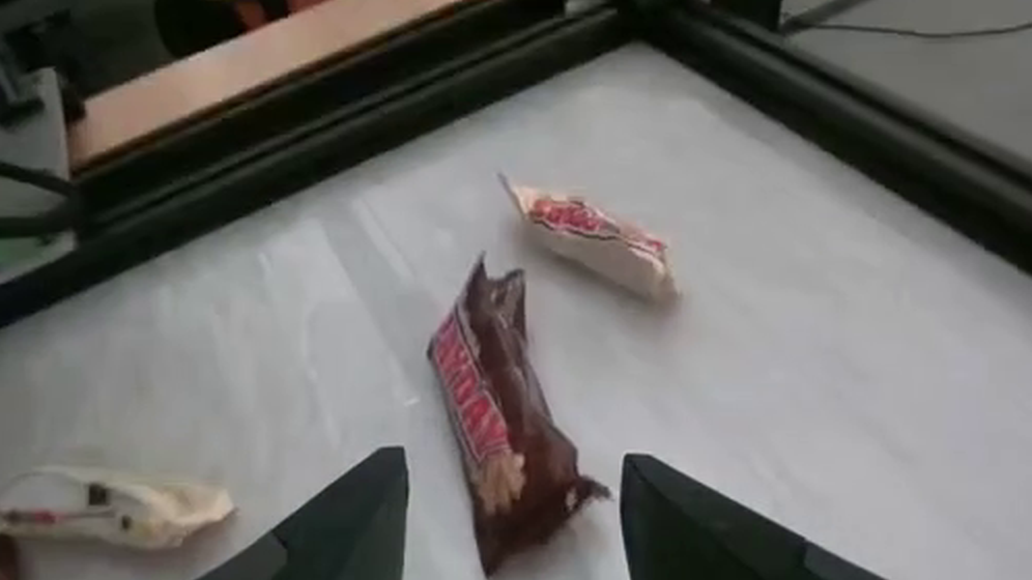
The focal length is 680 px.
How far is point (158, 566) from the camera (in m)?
0.190
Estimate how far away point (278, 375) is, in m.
0.224
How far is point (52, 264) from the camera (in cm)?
26.6
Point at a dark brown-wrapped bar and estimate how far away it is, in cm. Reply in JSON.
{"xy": [500, 409], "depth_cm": 17.1}
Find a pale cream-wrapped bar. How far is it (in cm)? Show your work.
Location: (593, 235)
Edge pixels: (576, 263), (602, 211)
Span in pixels = sqrt((602 - 576)^2 + (263 - 211)^2) = 58 px
Physical span: about 1.9 cm
Depth = focal length * physical span / span in pixels = 680 * 1.9 / 58 = 22.3 cm
